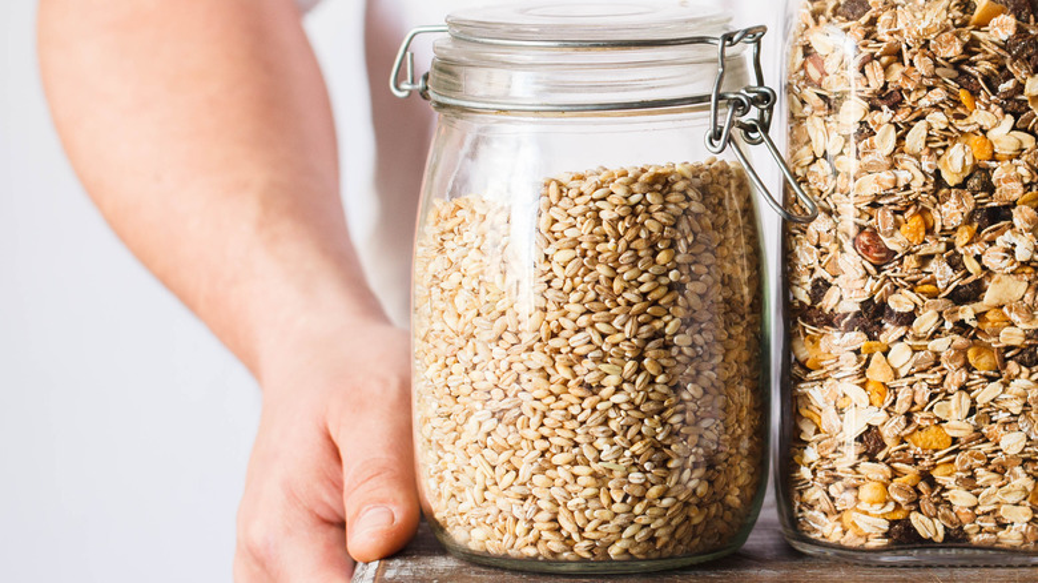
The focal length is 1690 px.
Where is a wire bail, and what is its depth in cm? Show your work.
Pixel: (721, 125)
Endpoints: (402, 49), (769, 125)
Span in the image = √((769 − 402)² + (125 − 49)²) = 375 px
Actual span ≈ 11.4 cm
Distance = focal length × actual span ÷ span in the image = 1690 × 11.4 ÷ 375 = 51.4 cm
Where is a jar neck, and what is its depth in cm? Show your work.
Pixel: (578, 76)
Endpoints: (429, 79), (748, 76)
Span in the image = √((748 − 429)² + (79 − 76)²) = 319 px
Actual span ≈ 9.6 cm
Distance = focal length × actual span ÷ span in the image = 1690 × 9.6 ÷ 319 = 50.9 cm
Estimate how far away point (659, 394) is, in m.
0.497
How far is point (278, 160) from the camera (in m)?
0.751
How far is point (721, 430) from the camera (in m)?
0.513
